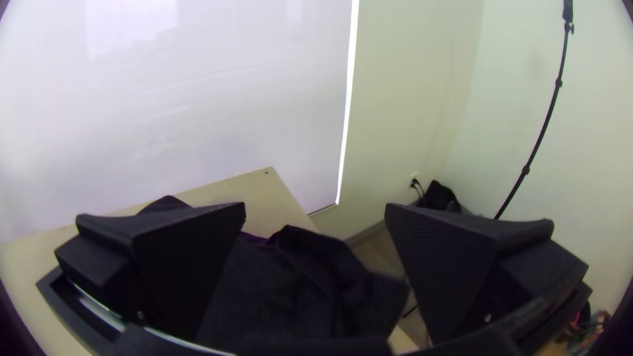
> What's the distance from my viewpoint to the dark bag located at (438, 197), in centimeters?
142.8 cm
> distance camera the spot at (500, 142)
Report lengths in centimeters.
102.4 cm
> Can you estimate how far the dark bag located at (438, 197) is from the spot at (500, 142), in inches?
23.8 in
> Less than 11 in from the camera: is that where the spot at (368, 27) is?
No
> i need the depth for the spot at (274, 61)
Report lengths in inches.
20.8 in
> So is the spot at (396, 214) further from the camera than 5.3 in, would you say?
No
